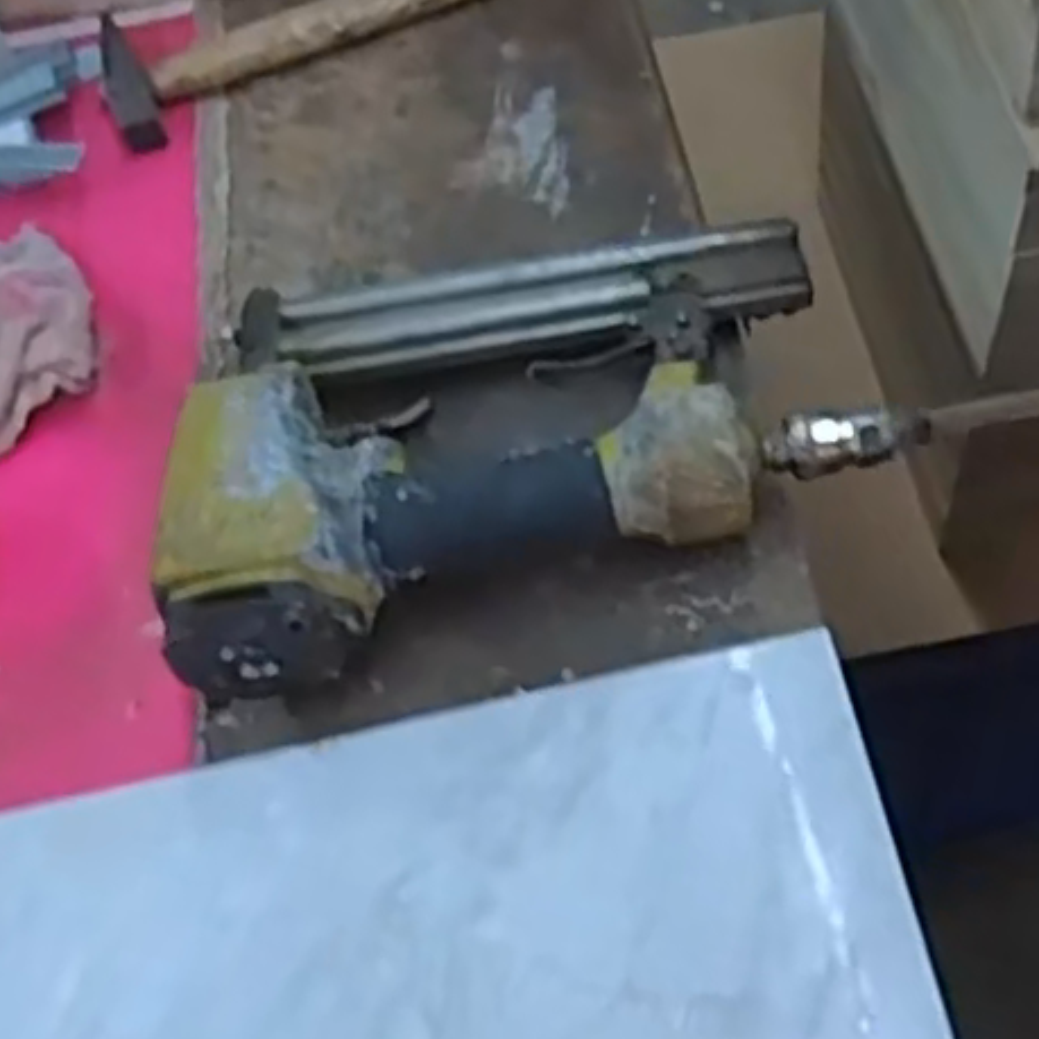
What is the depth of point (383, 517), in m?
0.46
